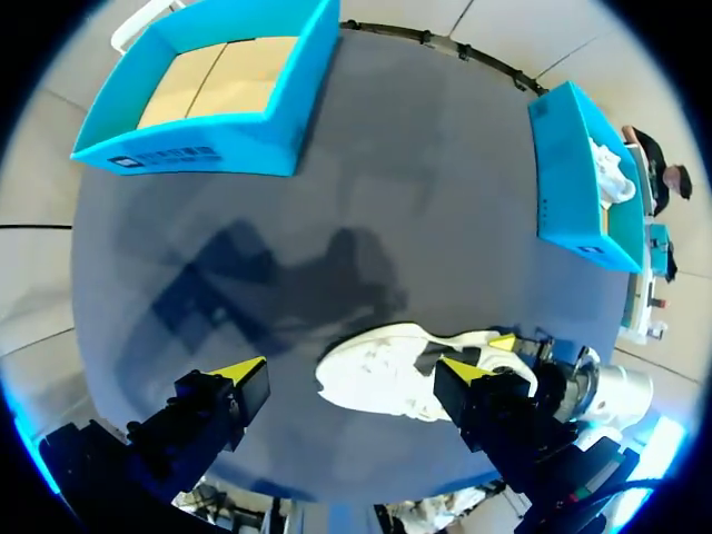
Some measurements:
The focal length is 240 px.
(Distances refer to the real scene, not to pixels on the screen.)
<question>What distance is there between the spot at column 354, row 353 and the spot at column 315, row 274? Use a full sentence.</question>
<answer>A straight line from the spot at column 354, row 353 to the spot at column 315, row 274 would be 10.9 cm long.</answer>
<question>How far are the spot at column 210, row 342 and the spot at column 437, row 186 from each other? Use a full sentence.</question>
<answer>The direct distance between the spot at column 210, row 342 and the spot at column 437, row 186 works out to 39.4 cm.</answer>
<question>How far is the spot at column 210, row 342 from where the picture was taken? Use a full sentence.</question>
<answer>The z-distance from the camera to the spot at column 210, row 342 is 28.8 cm.</answer>
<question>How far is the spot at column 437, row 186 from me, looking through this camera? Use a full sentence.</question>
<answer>The z-distance from the camera to the spot at column 437, row 186 is 29.8 cm.</answer>
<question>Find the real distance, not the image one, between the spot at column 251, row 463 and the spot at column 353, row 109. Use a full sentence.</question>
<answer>The distance separating the spot at column 251, row 463 and the spot at column 353, row 109 is roughly 63.3 cm.</answer>
